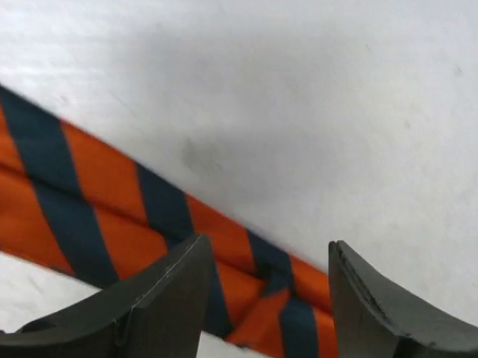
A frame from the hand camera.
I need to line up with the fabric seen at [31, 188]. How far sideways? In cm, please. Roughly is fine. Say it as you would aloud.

left ten centimetres

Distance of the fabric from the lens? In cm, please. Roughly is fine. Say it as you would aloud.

eighteen centimetres

